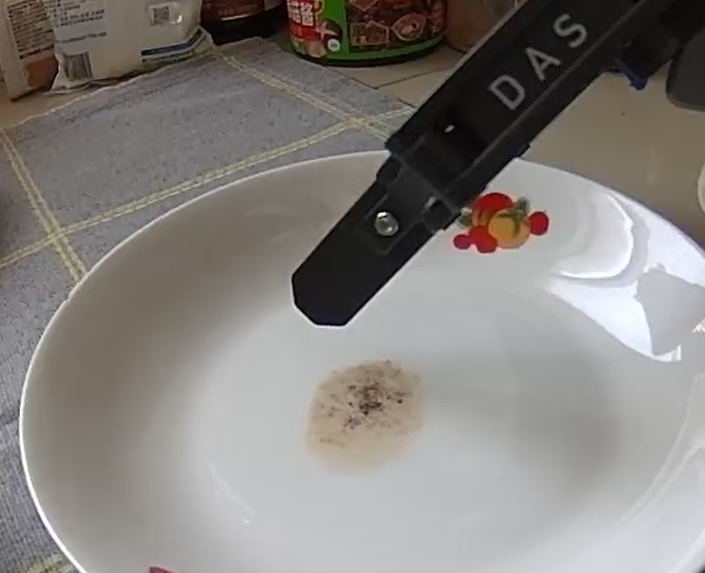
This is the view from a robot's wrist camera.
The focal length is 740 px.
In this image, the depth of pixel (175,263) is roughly 20.4cm.
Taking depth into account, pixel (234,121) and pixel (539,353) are 23.1cm apart.
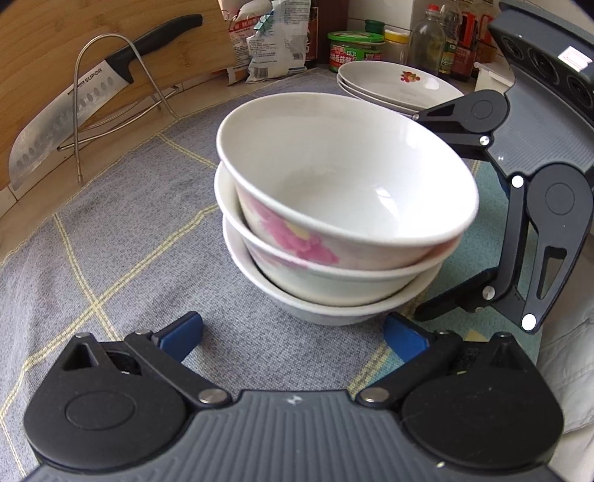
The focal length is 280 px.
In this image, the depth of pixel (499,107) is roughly 12.6cm.
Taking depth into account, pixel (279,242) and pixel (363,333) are 9.1cm apart.
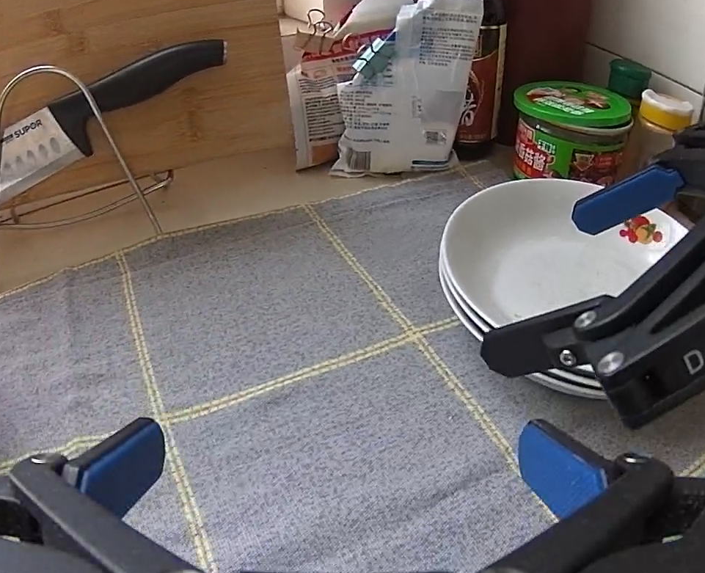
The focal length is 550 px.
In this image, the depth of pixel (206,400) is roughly 28.0cm.
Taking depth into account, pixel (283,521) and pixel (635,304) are 17.3cm apart.
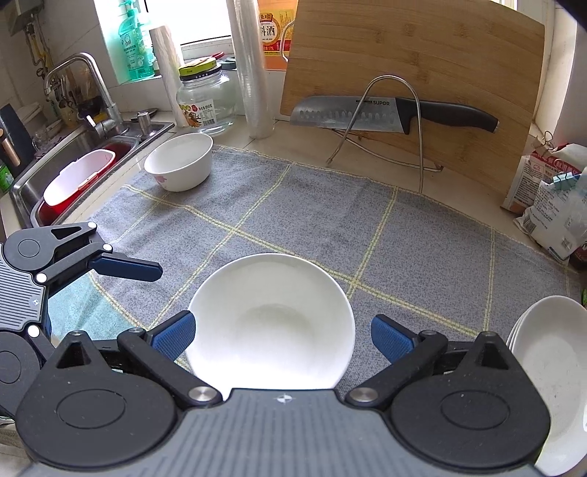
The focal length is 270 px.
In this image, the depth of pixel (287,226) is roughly 31.9cm.
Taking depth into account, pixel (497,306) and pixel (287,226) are 26.0cm apart.
